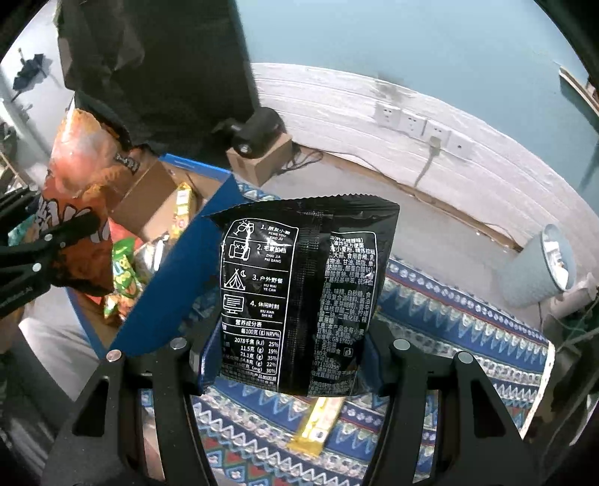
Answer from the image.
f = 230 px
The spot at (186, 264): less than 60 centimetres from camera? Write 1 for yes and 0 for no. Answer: 1
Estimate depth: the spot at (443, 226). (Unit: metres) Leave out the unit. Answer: 0.737
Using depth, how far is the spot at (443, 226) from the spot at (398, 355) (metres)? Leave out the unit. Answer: 0.868
